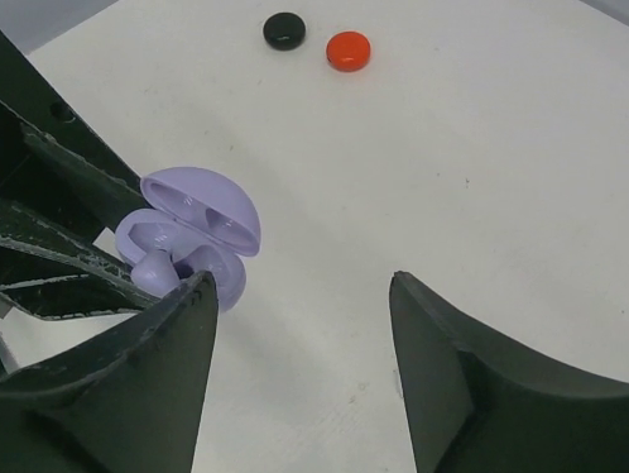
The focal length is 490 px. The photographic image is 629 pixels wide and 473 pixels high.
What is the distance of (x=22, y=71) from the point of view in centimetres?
17.7

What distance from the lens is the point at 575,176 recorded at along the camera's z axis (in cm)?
46.8

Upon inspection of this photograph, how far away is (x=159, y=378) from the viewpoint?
91 millimetres

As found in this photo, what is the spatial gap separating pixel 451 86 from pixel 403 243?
19.5 cm

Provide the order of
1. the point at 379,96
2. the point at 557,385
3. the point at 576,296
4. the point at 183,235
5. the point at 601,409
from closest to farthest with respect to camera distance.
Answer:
the point at 601,409
the point at 557,385
the point at 183,235
the point at 576,296
the point at 379,96

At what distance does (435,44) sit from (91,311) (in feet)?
1.602

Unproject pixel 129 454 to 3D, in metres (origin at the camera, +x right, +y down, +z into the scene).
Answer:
(-0.029, 0.034, 0.076)

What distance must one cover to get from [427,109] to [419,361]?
441mm

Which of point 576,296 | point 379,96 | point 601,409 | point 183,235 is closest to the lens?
point 601,409

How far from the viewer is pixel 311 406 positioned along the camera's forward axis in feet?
1.271

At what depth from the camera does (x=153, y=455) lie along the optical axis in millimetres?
89

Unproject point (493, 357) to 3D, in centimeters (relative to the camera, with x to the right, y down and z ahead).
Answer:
(3.0, 2.0, 8.4)

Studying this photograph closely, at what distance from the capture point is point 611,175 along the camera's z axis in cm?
46.6

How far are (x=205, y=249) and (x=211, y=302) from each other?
0.033 meters

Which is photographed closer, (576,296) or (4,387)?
(4,387)

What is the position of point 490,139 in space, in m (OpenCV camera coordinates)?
(0.177, -0.097, 0.491)

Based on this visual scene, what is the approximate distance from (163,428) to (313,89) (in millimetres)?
479

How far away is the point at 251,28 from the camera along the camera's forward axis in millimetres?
577

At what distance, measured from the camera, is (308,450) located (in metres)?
0.374

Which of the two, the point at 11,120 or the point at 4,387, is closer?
the point at 4,387

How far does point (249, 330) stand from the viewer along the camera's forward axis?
41.7 centimetres

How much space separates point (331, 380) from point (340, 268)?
0.096 meters
